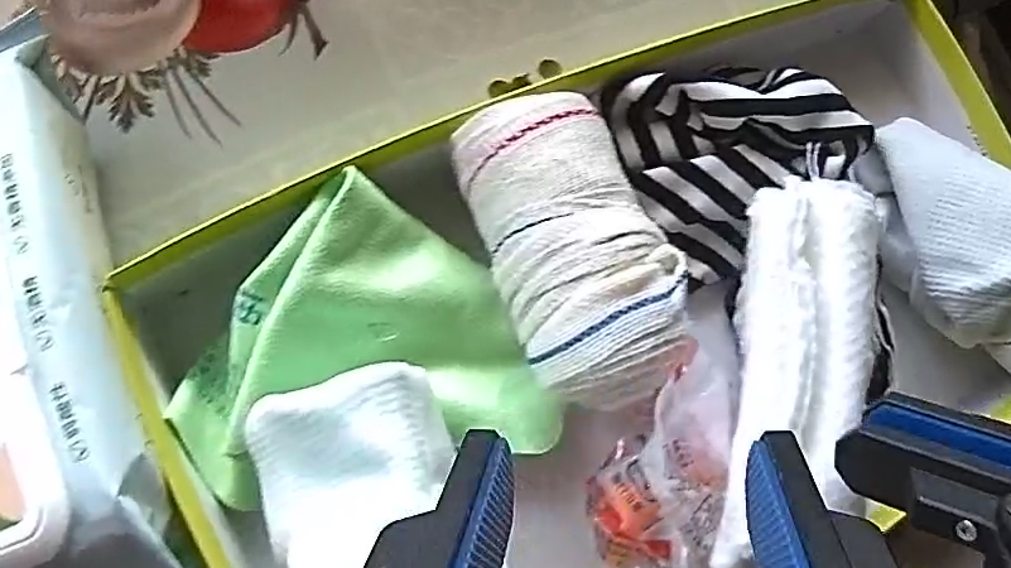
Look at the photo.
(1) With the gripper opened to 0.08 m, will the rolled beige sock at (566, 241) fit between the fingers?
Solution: yes
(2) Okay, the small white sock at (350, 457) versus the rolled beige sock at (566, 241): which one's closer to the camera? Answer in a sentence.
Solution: The small white sock is closest.
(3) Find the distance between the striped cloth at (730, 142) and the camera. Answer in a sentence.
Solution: I'd say 0.228 m.
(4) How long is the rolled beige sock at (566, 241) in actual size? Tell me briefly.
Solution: 0.082 m.
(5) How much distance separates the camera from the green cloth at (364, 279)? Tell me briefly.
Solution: 0.187 m.
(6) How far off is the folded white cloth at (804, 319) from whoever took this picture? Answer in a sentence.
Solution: I'd estimate 0.191 m.
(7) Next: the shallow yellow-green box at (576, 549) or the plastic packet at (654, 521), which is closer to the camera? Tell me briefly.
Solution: the plastic packet
